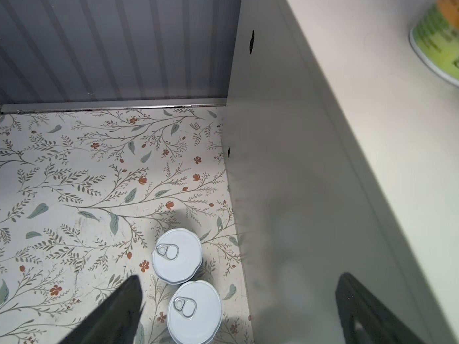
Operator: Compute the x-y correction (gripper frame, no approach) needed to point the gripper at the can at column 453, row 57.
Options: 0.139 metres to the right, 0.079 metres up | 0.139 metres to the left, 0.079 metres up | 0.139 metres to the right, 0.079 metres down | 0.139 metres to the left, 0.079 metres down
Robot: 0.139 metres to the right, 0.079 metres up
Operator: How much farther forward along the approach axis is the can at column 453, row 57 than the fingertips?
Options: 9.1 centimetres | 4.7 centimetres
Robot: 9.1 centimetres
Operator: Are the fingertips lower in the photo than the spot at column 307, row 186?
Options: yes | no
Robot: yes
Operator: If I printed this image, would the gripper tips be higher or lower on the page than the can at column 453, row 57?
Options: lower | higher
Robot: lower
